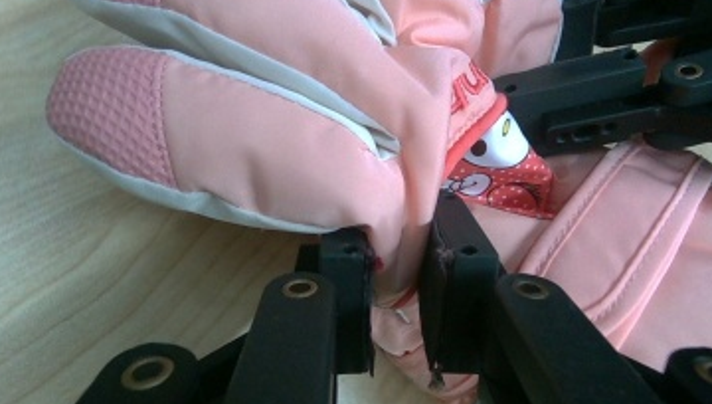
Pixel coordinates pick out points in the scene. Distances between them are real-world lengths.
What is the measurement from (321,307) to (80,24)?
0.408 feet

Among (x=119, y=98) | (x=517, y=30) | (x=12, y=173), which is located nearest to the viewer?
(x=119, y=98)

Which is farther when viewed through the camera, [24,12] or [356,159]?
[24,12]

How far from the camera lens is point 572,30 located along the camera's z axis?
123mm

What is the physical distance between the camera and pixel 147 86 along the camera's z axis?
0.07 meters

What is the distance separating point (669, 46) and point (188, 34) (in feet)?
0.45

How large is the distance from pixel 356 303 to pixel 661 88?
83mm

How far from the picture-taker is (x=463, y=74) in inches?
3.12

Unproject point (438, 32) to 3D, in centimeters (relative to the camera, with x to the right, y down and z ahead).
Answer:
(1.5, -3.1, 7.9)

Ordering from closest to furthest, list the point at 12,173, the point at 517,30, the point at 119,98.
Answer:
the point at 119,98 → the point at 517,30 → the point at 12,173

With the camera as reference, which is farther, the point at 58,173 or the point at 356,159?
the point at 58,173

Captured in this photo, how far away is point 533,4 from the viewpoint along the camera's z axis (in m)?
0.09

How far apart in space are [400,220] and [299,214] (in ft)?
0.07

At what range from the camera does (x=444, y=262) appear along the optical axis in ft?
0.25

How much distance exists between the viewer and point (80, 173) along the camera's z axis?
0.387 ft

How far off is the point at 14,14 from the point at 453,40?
127 millimetres

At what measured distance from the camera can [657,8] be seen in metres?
0.13

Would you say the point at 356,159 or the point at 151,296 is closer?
the point at 356,159

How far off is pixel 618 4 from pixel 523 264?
0.09m

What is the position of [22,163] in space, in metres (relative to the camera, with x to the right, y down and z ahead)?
(-0.089, -0.010, 0.112)

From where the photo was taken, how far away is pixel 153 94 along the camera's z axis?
0.07m

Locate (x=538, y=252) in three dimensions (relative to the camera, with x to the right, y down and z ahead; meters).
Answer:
(0.038, 0.011, 0.090)

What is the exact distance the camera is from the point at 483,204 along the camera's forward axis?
0.10 metres
